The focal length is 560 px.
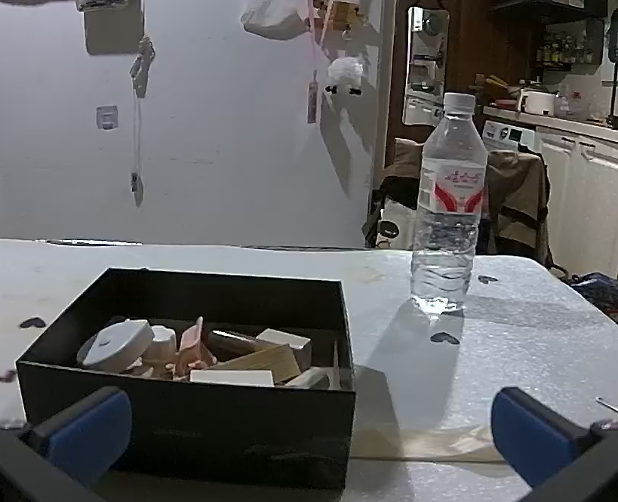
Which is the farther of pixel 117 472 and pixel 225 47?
pixel 225 47

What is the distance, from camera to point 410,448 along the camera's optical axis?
1.138 ft

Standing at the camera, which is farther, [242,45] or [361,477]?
[242,45]

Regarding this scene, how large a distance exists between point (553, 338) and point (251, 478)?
348mm

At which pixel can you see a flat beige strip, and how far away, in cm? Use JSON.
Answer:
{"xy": [425, 443], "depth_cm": 35.0}

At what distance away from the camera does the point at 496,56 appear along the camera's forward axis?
10.609ft

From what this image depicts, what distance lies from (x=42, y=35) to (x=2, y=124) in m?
0.248

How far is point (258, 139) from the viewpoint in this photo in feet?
4.318

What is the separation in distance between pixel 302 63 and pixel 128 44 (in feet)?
1.380

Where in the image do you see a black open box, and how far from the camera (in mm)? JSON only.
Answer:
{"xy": [183, 420], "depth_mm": 288}

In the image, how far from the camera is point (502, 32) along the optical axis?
3.188 meters

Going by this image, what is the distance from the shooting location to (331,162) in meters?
1.346

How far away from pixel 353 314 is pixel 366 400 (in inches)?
6.43

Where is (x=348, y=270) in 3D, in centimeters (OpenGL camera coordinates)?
(4.7, -2.4, -67.9)

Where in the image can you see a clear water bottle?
(449, 213)

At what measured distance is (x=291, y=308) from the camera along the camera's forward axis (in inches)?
17.89

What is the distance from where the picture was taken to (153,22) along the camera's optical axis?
1216 mm

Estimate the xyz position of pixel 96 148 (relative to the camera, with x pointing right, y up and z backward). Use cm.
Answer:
(-52.3, 25.2, -129.5)

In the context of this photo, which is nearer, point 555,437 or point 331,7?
point 555,437

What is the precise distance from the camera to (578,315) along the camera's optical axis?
0.566 meters
